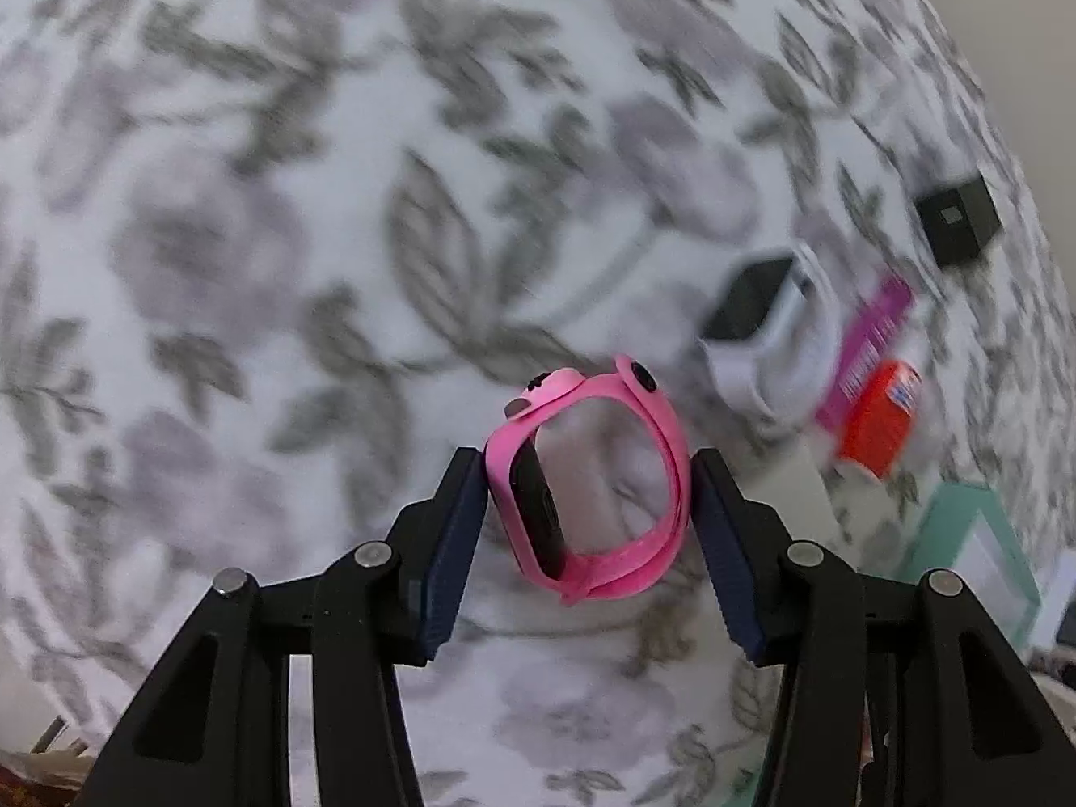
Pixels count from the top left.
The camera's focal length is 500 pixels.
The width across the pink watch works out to 48 millimeters.
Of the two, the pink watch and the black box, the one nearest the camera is the pink watch.
